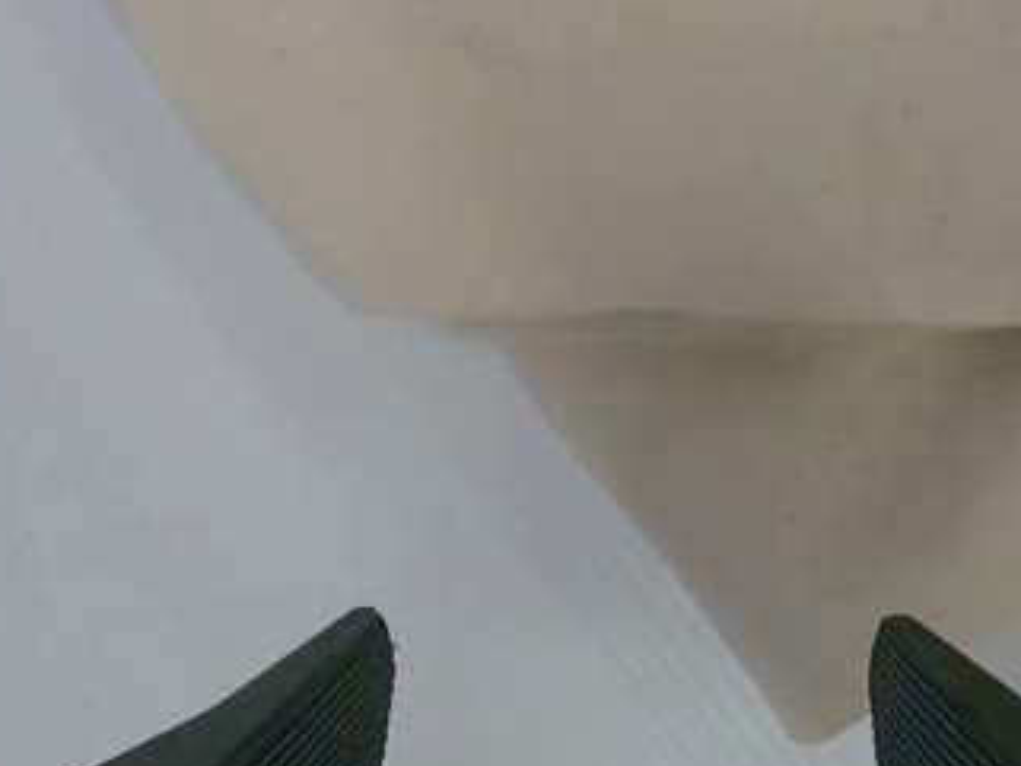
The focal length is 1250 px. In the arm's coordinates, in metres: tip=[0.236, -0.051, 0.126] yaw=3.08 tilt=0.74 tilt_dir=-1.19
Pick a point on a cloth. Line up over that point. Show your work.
Cloth: pixel (854, 74)
Where the gripper would land: (832, 461)
Offset right in the image ~ 0.001 m
Offset up in the image ~ 0.074 m
Image right, in the arm's axes = (cos(yaw), sin(yaw)) = (cos(3.08), sin(3.08)) = (-0.998, 0.062)
Image up, in the arm's axes = (-sin(yaw), cos(yaw)) = (-0.062, -0.998)
Move = offset right * image right + offset up * image up = 0.001 * (-0.998, 0.062) + 0.074 * (-0.062, -0.998) = (-0.006, -0.074) m
New position = tip + move = (0.236, -0.051) + (-0.006, -0.074) = (0.230, -0.125) m
Distance to move = sqrt((-0.006)**2 + (-0.074)**2) = 0.074 m
Lined up to begin with (within 0.02 m)? 0.074 >= 0.02, so no
